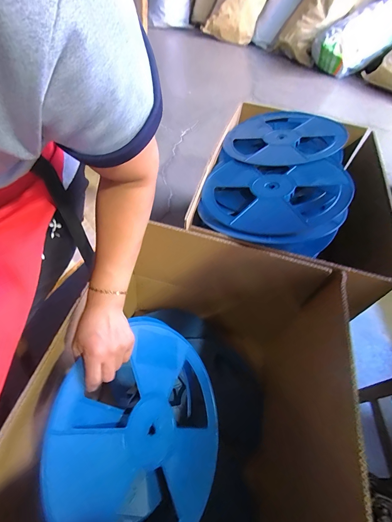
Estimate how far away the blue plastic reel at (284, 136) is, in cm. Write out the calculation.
Endpoints: (224, 138), (348, 138)
Actual size ≈ 37.1 cm
Size in pixels = 348 - 224 = 124 px
Focal length ≈ 280 px
Distance from the camera = focal length * actual size / size in pixels = 280 * 37.1 / 124 = 83.8 cm
